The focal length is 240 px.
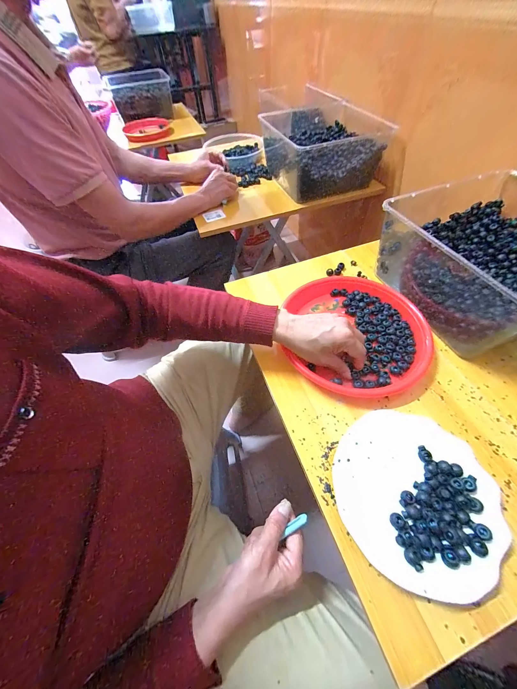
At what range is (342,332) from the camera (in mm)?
342

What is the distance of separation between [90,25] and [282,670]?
2641 millimetres

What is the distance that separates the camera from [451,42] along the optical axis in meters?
0.538

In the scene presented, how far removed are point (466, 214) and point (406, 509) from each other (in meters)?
0.581

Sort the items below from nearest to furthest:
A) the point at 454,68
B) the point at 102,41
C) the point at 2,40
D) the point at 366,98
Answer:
the point at 2,40 → the point at 454,68 → the point at 366,98 → the point at 102,41

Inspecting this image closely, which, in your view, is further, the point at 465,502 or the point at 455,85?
the point at 455,85

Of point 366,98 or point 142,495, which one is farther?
point 366,98

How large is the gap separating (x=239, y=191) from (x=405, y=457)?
2.751 ft

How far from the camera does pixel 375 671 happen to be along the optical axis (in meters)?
0.268

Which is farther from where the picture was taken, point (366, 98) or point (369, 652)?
point (366, 98)

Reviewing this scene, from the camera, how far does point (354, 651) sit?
0.926ft

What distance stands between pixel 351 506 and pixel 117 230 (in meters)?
0.765

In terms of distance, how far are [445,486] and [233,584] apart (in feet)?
0.896

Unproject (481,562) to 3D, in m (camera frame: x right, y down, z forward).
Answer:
(0.235, 0.230, 0.257)

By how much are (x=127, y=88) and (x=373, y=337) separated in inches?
64.25

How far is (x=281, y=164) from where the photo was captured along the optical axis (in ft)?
2.625

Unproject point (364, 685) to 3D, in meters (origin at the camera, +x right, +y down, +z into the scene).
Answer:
(0.114, 0.367, 0.262)

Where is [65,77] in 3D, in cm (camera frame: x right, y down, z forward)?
(-40.1, -55.4, 50.6)

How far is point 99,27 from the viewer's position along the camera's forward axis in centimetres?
141.9

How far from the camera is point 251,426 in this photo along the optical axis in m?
0.854

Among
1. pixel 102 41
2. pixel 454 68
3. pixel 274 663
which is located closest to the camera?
pixel 274 663

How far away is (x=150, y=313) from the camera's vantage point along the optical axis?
1.082 ft

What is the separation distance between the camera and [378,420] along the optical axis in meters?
0.343
